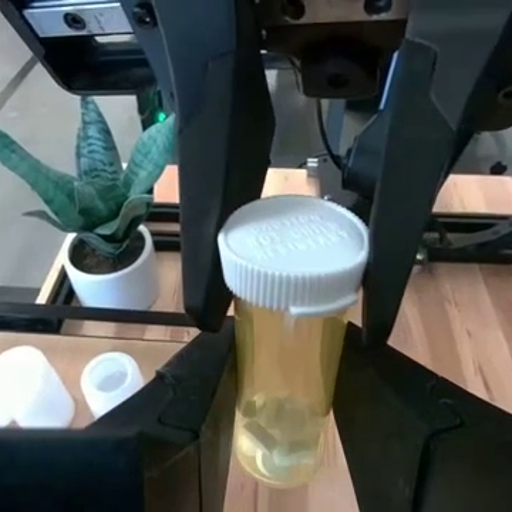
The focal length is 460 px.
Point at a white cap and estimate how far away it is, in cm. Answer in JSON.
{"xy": [293, 239], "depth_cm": 8.6}
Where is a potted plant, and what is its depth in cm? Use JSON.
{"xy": [97, 201], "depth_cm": 41.8}
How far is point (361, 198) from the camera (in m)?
0.541
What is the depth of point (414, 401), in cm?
6.6
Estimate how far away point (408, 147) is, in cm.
8.9
